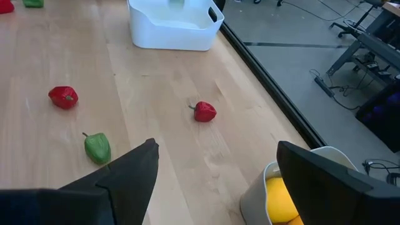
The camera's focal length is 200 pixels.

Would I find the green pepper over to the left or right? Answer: left
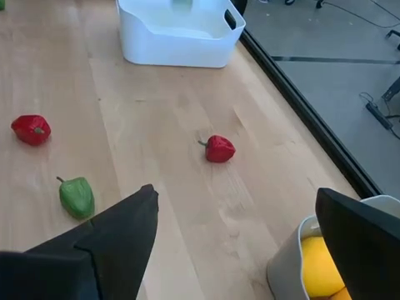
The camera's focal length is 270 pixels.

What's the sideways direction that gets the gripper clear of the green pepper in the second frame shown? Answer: right
